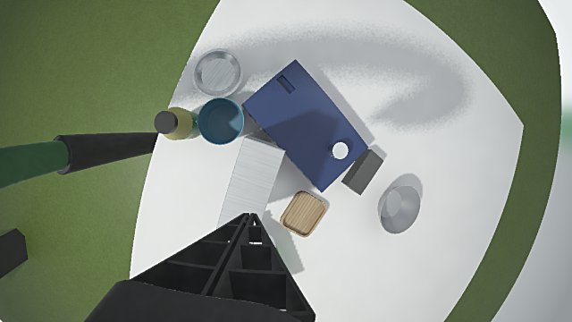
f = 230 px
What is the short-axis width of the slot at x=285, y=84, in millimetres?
14

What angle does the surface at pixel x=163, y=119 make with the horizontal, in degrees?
0

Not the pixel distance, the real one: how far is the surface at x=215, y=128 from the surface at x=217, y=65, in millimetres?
117

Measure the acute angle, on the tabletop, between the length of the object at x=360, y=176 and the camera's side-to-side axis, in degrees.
54

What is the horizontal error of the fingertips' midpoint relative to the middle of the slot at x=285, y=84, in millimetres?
149

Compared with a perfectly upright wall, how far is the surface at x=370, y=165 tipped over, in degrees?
90

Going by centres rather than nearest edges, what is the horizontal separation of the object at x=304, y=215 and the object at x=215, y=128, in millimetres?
230

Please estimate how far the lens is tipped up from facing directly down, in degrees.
11

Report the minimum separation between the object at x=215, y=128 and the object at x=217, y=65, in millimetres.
9

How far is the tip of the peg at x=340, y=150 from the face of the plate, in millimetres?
24

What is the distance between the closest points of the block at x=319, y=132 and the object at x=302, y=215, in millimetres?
17

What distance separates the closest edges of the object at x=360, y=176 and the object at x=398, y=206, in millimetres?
43

